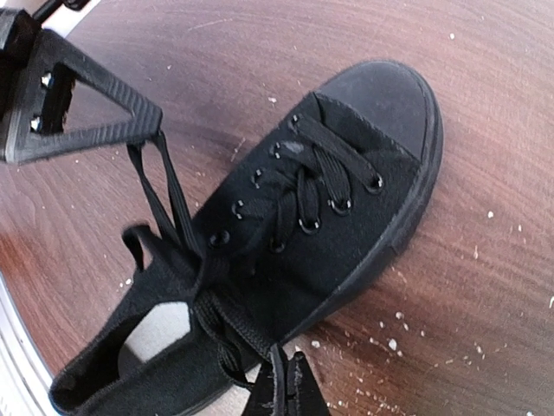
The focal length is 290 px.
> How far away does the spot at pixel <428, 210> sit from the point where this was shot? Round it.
That's 15 cm.
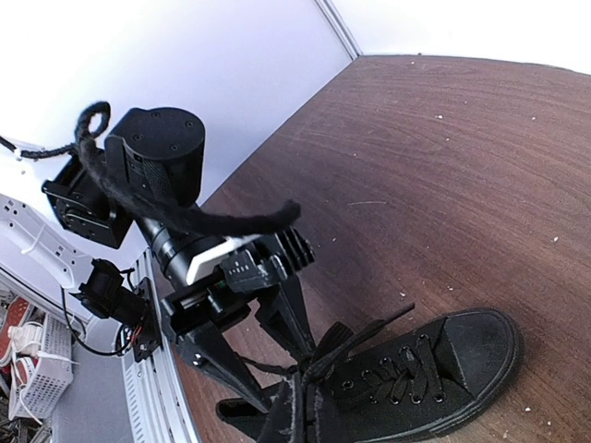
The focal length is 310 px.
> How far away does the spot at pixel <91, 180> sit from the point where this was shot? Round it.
That's 23 cm.
